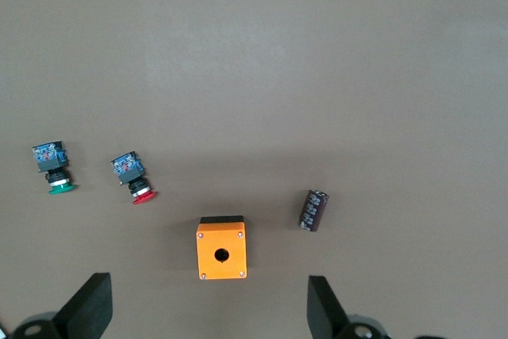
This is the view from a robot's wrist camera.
Splitting the photo down the middle, which half would be safe to throw away if the red button at x=136, y=179 is needed, left or right? Format: JSON
Answer: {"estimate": "right"}
So that the arms' paths don't cross, which object should the right-hand arm in the image handle, the green button at x=53, y=169 or the red button at x=136, y=179? Format: JSON
Answer: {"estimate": "the red button"}
To get the green button at x=53, y=169 out of the picture by the longest sideways route, do I slide it right or left? Format: JSON
Answer: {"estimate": "right"}
